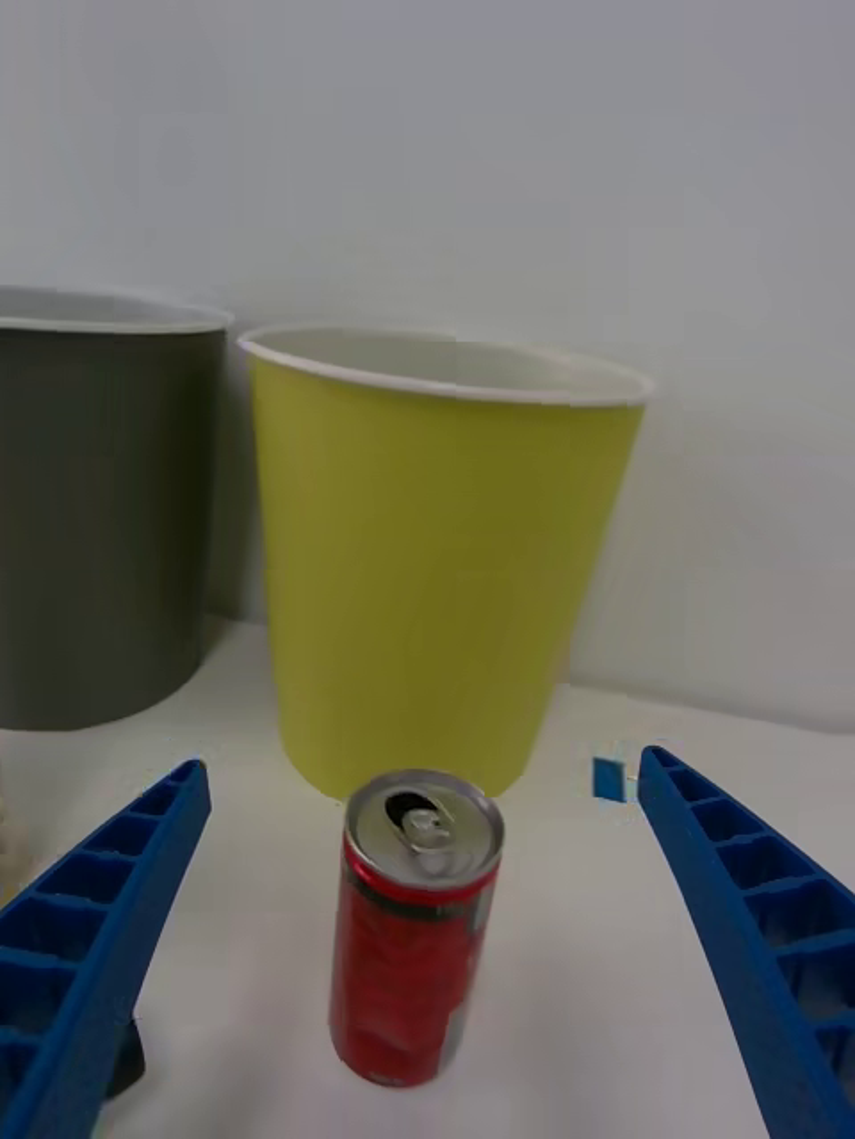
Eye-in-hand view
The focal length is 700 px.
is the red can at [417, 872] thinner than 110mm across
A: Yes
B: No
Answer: A
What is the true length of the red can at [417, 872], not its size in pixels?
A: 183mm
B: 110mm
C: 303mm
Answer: B
